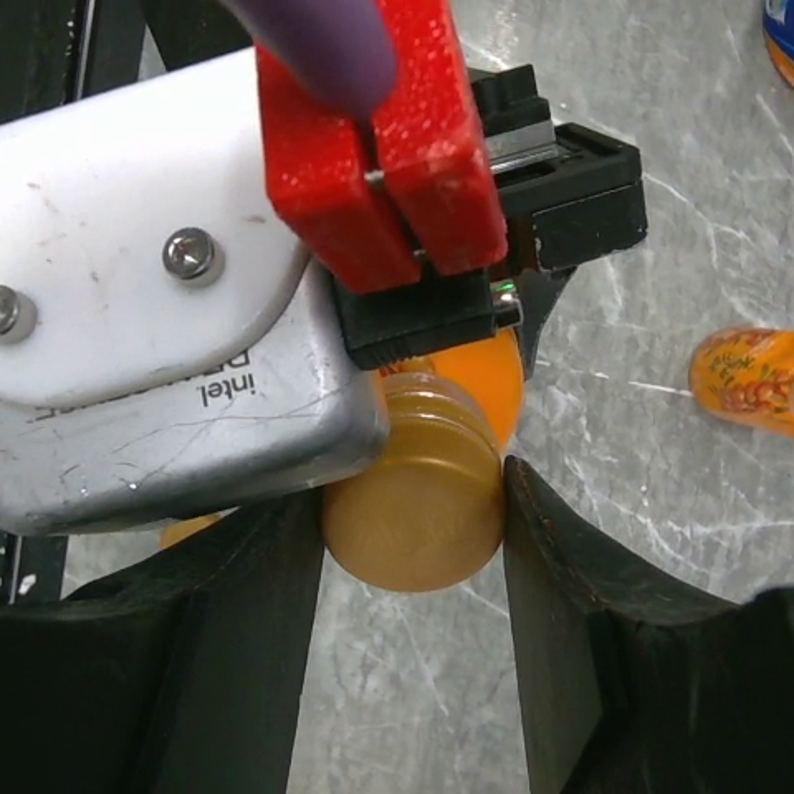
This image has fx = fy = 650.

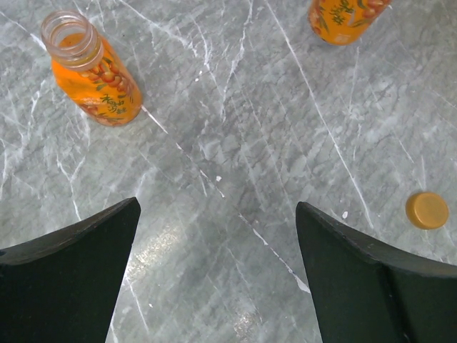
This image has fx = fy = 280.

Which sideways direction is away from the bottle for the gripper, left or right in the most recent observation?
right
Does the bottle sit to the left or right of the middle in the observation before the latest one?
right
